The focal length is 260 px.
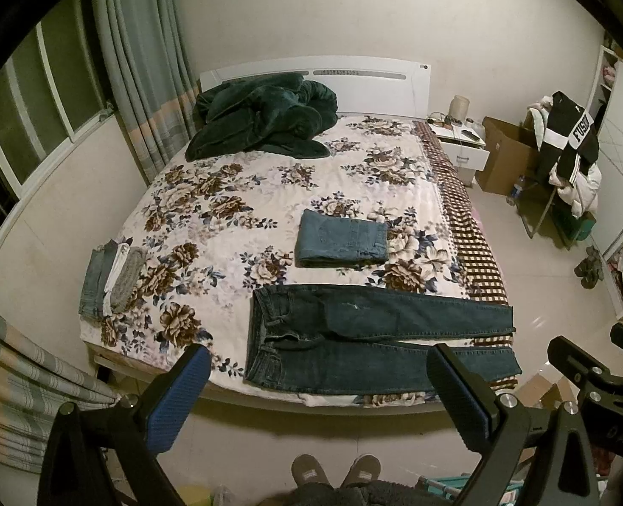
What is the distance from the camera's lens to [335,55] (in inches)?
59.58

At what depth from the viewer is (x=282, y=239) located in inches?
38.16

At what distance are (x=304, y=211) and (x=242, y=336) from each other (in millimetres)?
524

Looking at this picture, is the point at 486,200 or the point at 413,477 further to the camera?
the point at 486,200

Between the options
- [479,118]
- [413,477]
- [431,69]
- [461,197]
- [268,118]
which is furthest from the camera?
[479,118]

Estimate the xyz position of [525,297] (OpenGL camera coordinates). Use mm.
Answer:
(1430, -274, -1275)

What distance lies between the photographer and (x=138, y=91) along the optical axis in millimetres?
1114

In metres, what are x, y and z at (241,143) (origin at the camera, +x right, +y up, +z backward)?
(-0.404, 0.634, -1.368)

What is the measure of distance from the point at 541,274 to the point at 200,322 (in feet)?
7.134

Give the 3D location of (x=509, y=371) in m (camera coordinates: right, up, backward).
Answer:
(0.647, -0.379, -0.597)

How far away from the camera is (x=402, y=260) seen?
2.845ft

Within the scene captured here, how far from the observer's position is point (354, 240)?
898 millimetres

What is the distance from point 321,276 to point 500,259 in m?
1.445

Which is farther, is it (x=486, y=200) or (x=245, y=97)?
(x=486, y=200)

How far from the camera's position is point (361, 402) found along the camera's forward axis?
25.22 inches

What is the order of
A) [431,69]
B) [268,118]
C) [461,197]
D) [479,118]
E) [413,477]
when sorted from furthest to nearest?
[479,118], [431,69], [268,118], [461,197], [413,477]

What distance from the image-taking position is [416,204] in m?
1.047

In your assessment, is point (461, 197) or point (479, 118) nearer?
point (461, 197)

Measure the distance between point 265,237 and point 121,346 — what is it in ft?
2.389

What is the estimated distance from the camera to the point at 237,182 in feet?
4.017

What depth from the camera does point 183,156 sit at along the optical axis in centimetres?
147.1

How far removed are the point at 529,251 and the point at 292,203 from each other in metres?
1.847

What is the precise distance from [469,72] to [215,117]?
1965 millimetres
